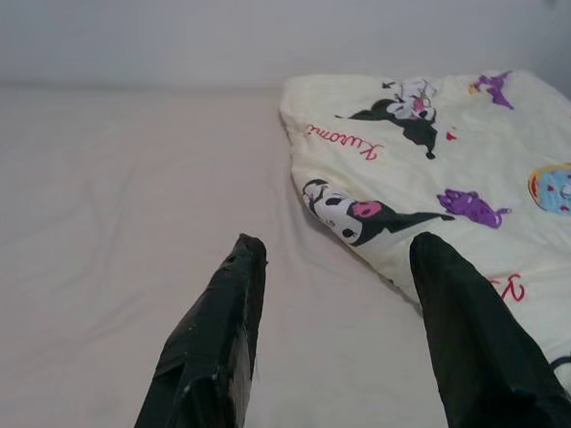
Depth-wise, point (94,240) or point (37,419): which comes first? point (37,419)
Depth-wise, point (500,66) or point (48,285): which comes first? point (48,285)
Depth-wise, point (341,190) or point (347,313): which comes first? point (347,313)
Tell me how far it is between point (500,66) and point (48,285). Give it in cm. 106.9 centimetres
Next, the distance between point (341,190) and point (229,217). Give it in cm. 18.9 centimetres
